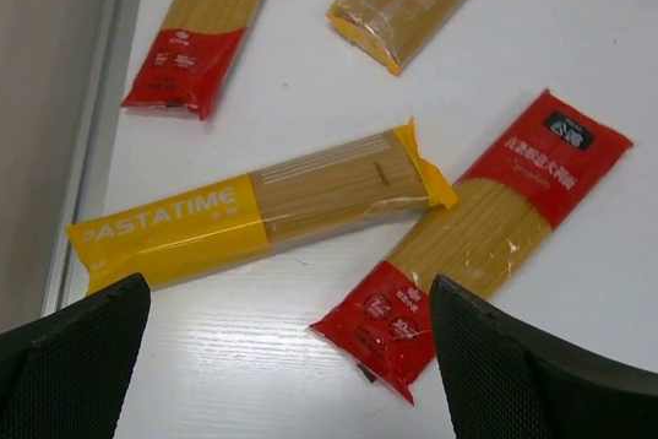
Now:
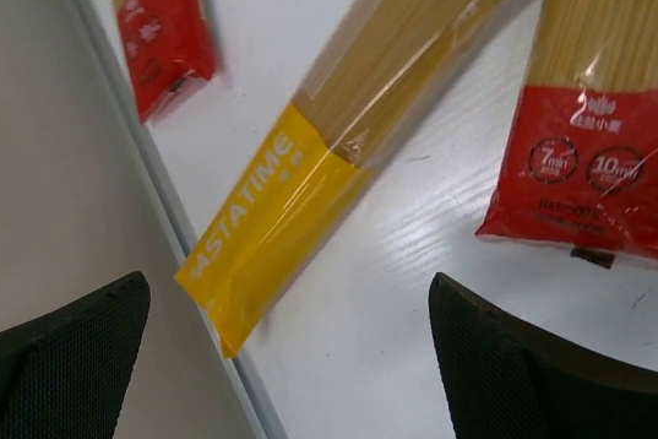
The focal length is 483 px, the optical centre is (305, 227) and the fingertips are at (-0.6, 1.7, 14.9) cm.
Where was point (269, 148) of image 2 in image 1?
[214, 191]
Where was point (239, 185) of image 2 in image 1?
[174, 199]
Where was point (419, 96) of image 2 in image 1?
[329, 227]
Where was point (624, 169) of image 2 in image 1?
[407, 332]
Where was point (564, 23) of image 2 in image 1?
[419, 243]
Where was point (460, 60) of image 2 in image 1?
[360, 224]
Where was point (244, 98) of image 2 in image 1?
[212, 148]
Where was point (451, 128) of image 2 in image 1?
[330, 257]
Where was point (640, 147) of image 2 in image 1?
[420, 325]
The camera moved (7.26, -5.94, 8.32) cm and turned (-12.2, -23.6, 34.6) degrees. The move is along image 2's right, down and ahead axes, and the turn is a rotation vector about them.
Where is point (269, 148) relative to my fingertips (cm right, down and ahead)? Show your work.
Same point in image 1: (214, 191)
Lens distortion: small
Without the rotation = (214, 191) rotated by (12.2, 23.6, -34.6) degrees = (368, 90)
Disparity in x = 368 - 269 = 99 px
Pixels from centre = 368 - 305 = 63 px
Depth = (focal length · move right - pixels from centre · move ahead) / disparity = (483 · 7.26 - 63 · 8.32) / 99 = (3506.58 - 524.16) / 99 = 2982.42 / 99 = 30.1 cm
Right of the camera = (x - centre x) · depth / focal length = (269 - 305) · 30.1 / 483 = -2.2 cm
Down from the camera = (y - centre y) · depth / focal length = (148 - 227) · 30.1 / 483 = -4.9 cm
Offset = (right, down, depth) - fingertips = (-2.2, -4.9, 30.1) - (-0.6, 1.7, 14.9) = (-1.6, -6.6, 15.2) cm
Would closing now pinch that exact spot? no
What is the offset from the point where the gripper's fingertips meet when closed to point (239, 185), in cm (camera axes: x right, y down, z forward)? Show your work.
Same point in image 1: (174, 199)
Lens distortion: small
Without the rotation = (174, 199) rotated by (12.2, 23.6, -34.6) degrees = (341, 121)
Disparity in x = 341 - 239 = 102 px
Pixels from centre = 341 - 305 = 36 px
Depth = (focal length · move right - pixels from centre · move ahead) / disparity = (483 · 7.26 - 36 · 8.32) / 102 = (3506.58 - 299.52) / 102 = 3207.06 / 102 = 31.4 cm
Right of the camera = (x - centre x) · depth / focal length = (239 - 305) · 31.4 / 483 = -4.3 cm
Down from the camera = (y - centre y) · depth / focal length = (185 - 227) · 31.4 / 483 = -2.7 cm
Offset = (right, down, depth) - fingertips = (-4.3, -2.7, 31.4) - (-0.6, 1.7, 14.9) = (-3.7, -4.4, 16.5) cm
Would closing now pinch that exact spot? no
